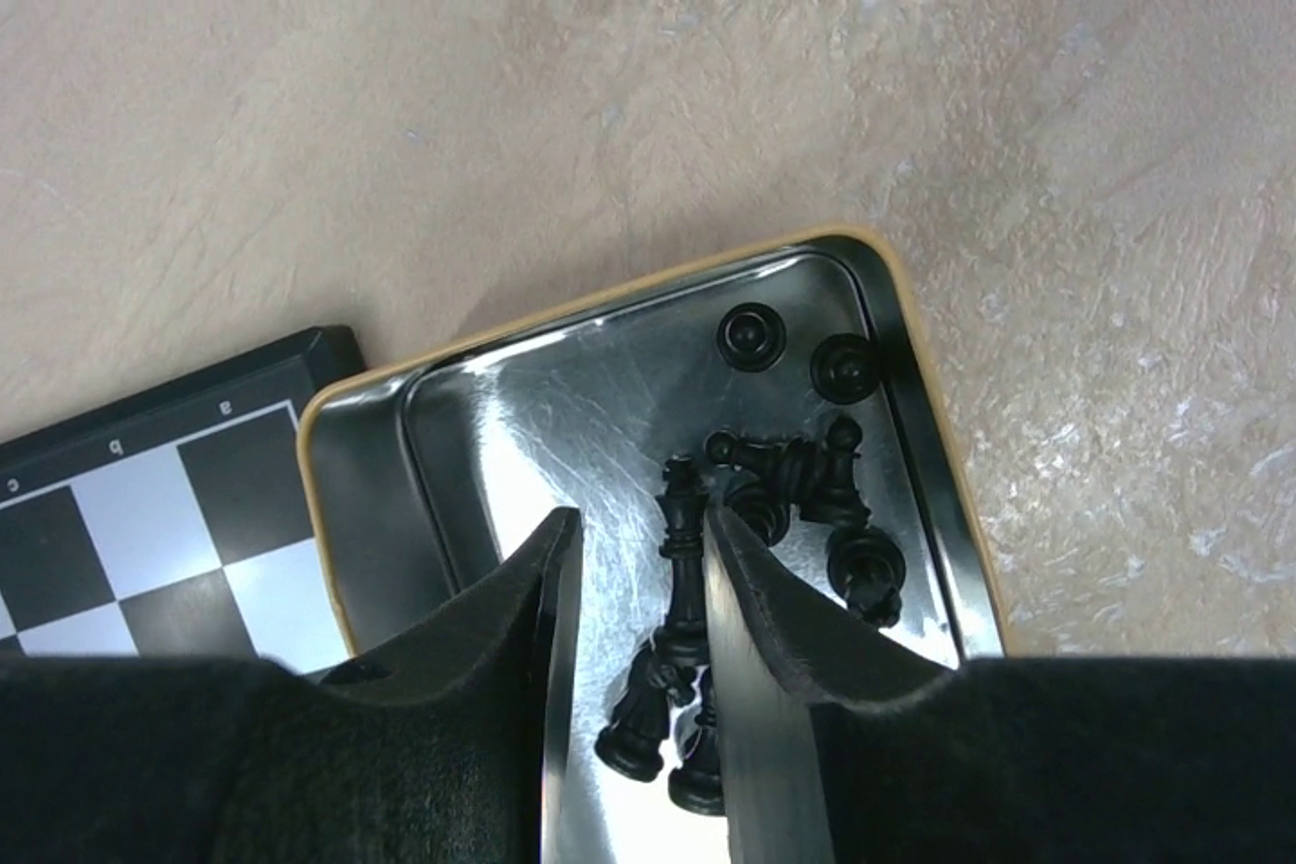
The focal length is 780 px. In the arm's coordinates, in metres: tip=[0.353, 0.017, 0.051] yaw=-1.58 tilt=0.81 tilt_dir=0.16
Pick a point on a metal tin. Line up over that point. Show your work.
Metal tin: pixel (531, 422)
Going straight down, the gripper lands at: (666, 496)
Gap right in the picture: about -0.034 m
Gap up in the picture: about 0.017 m
Picture right, in the arm's axes = (cos(yaw), sin(yaw)) = (cos(-1.58), sin(-1.58)) = (-0.009, -1.000)
Picture up, in the arm's axes = (-sin(yaw), cos(yaw)) = (1.000, -0.009)
Move = gap right * picture right + gap up * picture up = -0.034 * (-0.009, -1.000) + 0.017 * (1.000, -0.009) = (0.017, 0.034) m
New position = tip + move = (0.353, 0.017) + (0.017, 0.034) = (0.370, 0.051) m
Length of the move = sqrt(0.017^2 + 0.034^2) = 0.038 m
Already lined up (within 0.02 m)? 0.038 >= 0.02, so no
